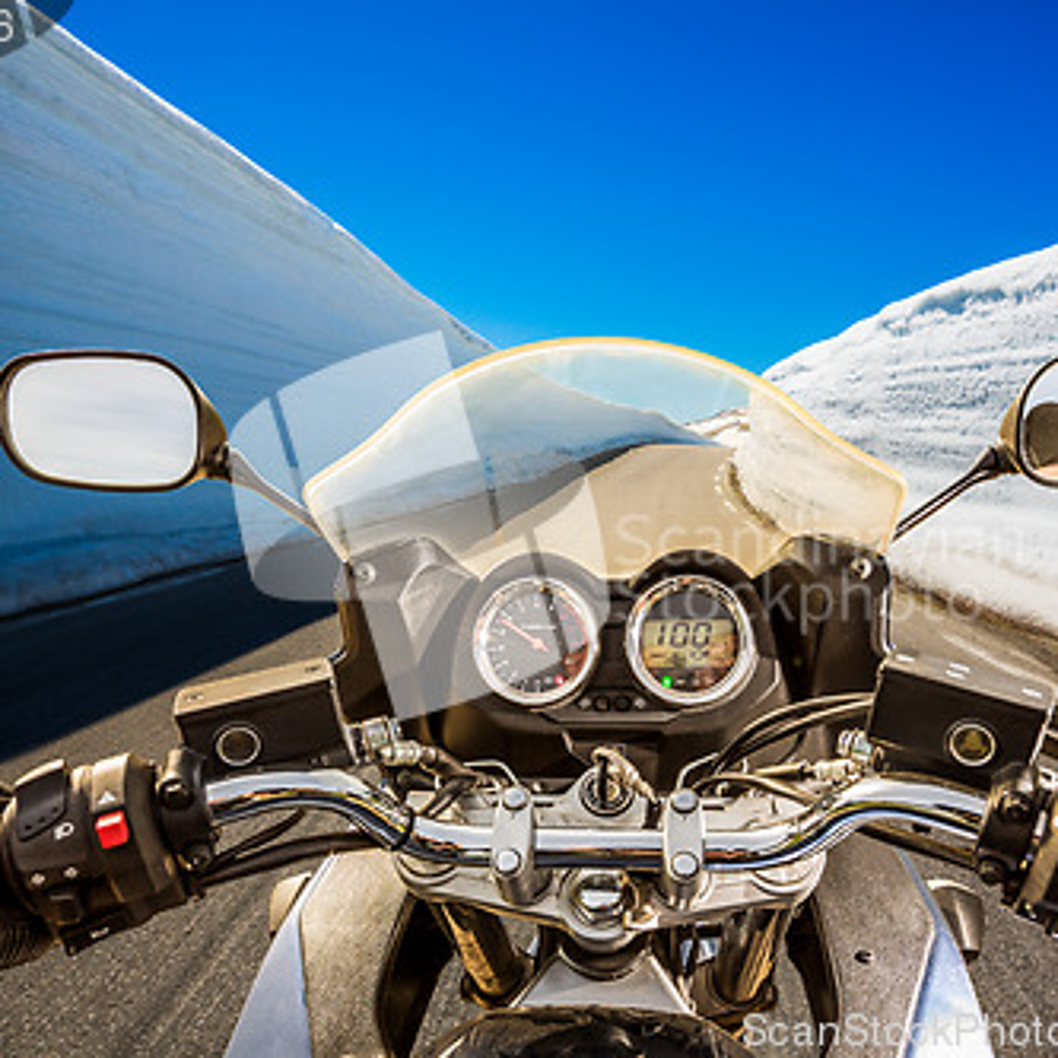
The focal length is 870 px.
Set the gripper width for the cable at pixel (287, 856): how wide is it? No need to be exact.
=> 1 centimetre.
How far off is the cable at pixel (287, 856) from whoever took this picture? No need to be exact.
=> 39 centimetres.
